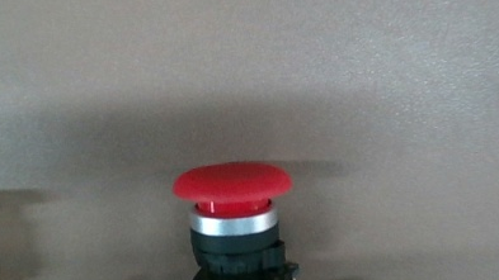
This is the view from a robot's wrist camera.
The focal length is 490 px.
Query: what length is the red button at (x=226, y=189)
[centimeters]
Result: 3.7
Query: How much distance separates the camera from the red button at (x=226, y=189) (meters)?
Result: 0.155
